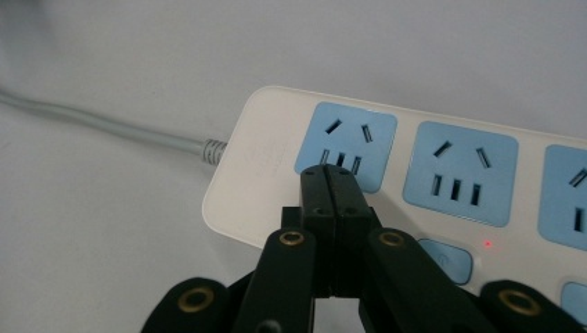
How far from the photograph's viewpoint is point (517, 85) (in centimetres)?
14.4

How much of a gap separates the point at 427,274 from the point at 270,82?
0.467 ft

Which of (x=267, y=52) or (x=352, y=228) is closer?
(x=352, y=228)

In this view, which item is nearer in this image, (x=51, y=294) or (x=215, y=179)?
(x=215, y=179)

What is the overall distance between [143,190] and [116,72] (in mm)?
97

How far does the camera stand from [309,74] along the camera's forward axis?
0.564 feet

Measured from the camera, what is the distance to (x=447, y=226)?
101mm

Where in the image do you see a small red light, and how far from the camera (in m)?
(489, 243), 0.096 m

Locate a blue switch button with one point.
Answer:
(447, 262)

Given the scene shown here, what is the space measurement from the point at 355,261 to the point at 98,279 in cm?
14.4

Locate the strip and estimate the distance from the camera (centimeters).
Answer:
(259, 163), 12.5 centimeters

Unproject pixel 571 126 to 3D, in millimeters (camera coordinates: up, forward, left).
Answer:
(17, 132, -123)

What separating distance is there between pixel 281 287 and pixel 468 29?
0.563ft

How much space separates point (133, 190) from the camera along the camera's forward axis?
6.64 inches

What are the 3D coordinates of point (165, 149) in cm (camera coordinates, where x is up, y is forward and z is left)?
(1.0, 17.5, 7.4)

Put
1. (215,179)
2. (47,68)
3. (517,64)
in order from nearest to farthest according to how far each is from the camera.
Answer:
(215,179) → (517,64) → (47,68)

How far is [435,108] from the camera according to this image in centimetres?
14.8

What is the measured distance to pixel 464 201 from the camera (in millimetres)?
102

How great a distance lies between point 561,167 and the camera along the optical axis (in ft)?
0.328

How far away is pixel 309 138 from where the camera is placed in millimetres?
124
